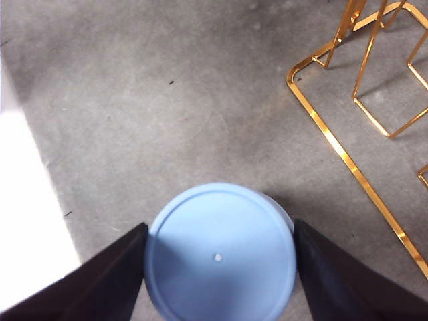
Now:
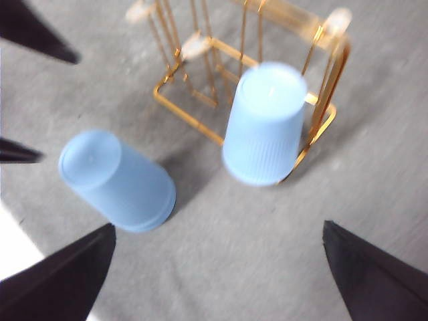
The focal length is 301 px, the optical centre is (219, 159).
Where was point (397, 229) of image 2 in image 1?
out of view
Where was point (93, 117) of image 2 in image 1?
[189, 89]
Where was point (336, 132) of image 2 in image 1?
out of view
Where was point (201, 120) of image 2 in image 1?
[352, 151]
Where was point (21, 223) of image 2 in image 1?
[67, 213]
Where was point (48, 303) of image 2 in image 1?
on the gripper
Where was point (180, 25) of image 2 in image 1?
out of view
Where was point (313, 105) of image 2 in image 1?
out of view
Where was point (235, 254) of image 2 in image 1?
out of view
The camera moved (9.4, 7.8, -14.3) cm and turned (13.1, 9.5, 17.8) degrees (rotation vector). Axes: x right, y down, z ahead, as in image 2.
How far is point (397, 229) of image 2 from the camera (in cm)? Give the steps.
Same point in image 1: out of view, so can't triangulate
Depth by eye ≈ 32.3 cm
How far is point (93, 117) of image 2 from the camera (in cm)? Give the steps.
Same point in image 1: (189, 89)
Lens distortion: small
Without the rotation = (189, 89) rotated by (-13.1, -9.5, -17.8) degrees = (129, 177)
Disparity in y = 177 − 117 = 60 px
Pixels from centre = 177 − 159 = 18 px
Depth = (focal length × move down − pixels from centre × move ahead) / disparity = (301 × 7.8 − 18 × (-14.3)) / 60 = (2347.8 − (-257.4)) / 60 = 2605.2 / 60 = 43.4 cm
